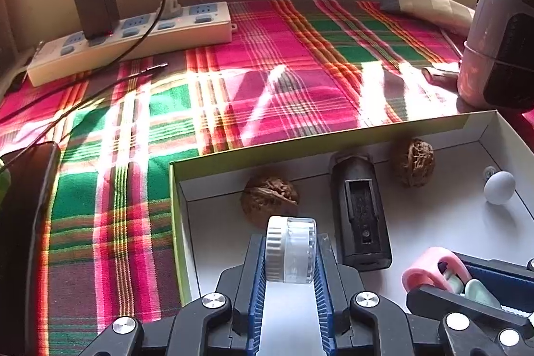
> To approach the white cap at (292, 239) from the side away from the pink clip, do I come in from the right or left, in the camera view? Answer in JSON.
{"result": "left"}
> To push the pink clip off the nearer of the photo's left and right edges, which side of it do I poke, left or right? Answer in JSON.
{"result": "left"}
